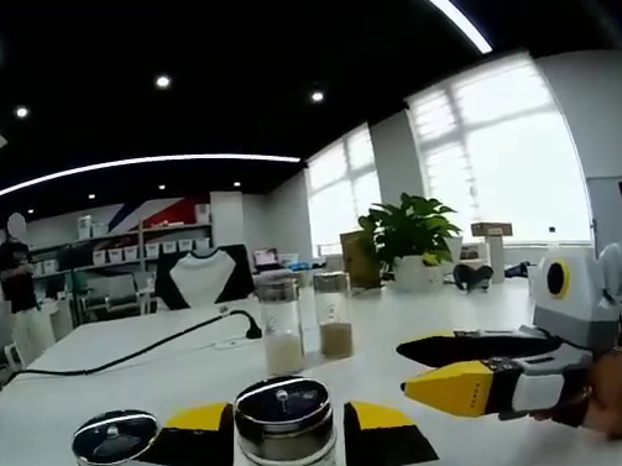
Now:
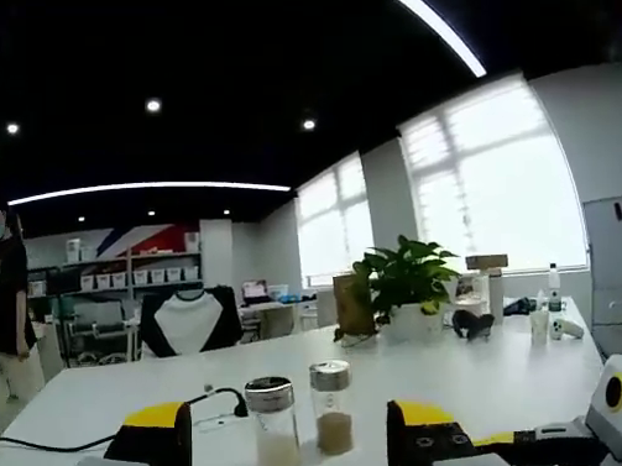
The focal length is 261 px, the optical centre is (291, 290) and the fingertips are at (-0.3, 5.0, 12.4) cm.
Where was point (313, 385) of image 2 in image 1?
[316, 288]
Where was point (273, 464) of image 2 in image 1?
[281, 358]
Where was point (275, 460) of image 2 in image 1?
[282, 352]
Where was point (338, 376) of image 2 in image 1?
[337, 278]
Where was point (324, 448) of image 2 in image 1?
[326, 353]
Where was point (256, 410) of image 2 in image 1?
[265, 307]
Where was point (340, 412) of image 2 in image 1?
[341, 322]
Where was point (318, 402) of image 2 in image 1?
[321, 312]
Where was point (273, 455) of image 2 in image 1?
[280, 347]
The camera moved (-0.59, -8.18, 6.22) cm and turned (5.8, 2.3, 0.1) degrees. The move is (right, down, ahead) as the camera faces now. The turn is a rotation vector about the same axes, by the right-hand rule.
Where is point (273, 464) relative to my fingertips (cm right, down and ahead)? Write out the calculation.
Same point in image 1: (281, 358)
Lens distortion: too large to triangulate
Depth by eye ≈ 25.3 cm
Right of the camera ≈ -2.0 cm
Down from the camera ≈ 20.2 cm
From the fingertips = (right, down, depth) - fingertips = (-2.0, 20.2, 25.3) - (-0.3, 5.0, 12.4) = (-1.7, 15.2, 12.9) cm
Would closing now pinch that exact spot? no
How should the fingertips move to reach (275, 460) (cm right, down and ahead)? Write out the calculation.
Same point in image 1: (282, 352)
Lens distortion: too large to triangulate
Depth by eye ≈ 25.3 cm
Right of the camera ≈ -1.9 cm
Down from the camera ≈ 19.6 cm
From the fingertips = (right, down, depth) - fingertips = (-1.9, 19.6, 25.3) - (-0.3, 5.0, 12.4) = (-1.6, 14.6, 12.9) cm
Would closing now pinch that exact spot? no
